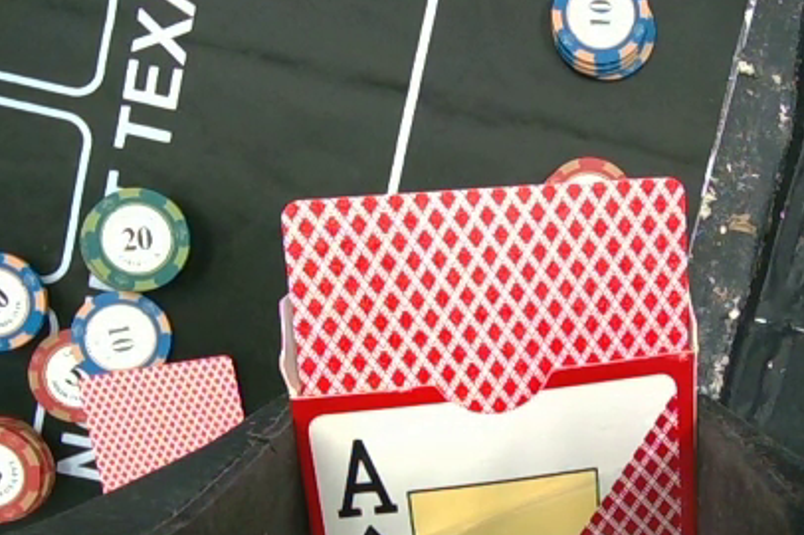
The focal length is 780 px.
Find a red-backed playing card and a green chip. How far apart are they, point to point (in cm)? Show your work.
Red-backed playing card: at (155, 415), depth ~ 32.5 cm
Green chip: at (137, 236), depth ~ 30.0 cm
Gap across the image ~ 7.3 cm
Depth gap = 32.5 - 30.0 = 2.5 cm
Distance = sqrt(gap across the image**2 + depth gap**2) = sqrt(7.3**2 + 2.5**2) = 7.7 cm
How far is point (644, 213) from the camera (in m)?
0.124
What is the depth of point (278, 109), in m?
0.322
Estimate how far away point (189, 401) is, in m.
0.325
